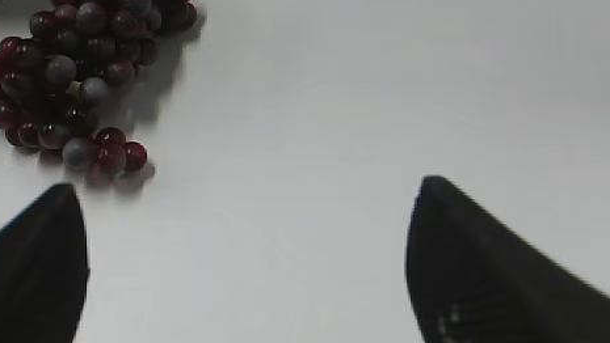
Input: In a straight line, how far is the grape seen at column 85, row 50 from the fingertips? Report lengths in centimetres.
Output: approximately 29.2 centimetres
